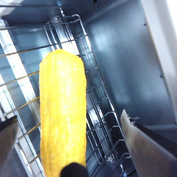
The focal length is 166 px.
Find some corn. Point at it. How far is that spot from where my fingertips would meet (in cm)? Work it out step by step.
Where the fingertips would meet: at (71, 120), depth ≈ 13.4 cm
Corn: at (62, 114), depth ≈ 11.5 cm
Forward = object depth - fingertip depth = 11.5 - 13.4 = -1.9 cm
Right of the fingertips ≈ -0.6 cm
Down from the fingertips ≈ -0.7 cm
Straight-line distance = √(forward² + right² + down²) = √((-1.9)² + (-0.6)² + (-0.7)²) = 2.1 cm
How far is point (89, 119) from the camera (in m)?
0.288
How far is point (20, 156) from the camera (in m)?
0.068
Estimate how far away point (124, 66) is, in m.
0.299
